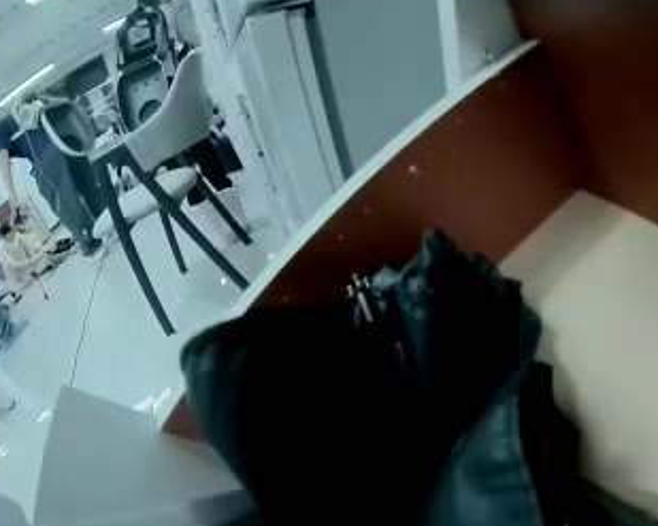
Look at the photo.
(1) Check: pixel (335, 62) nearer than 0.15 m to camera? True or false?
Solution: False.
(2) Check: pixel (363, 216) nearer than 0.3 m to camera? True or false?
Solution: True.
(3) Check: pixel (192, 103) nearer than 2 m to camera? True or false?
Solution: True.
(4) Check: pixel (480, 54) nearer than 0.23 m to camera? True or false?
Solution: True.
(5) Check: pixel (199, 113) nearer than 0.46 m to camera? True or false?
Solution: False.
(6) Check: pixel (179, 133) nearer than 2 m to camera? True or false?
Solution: True.
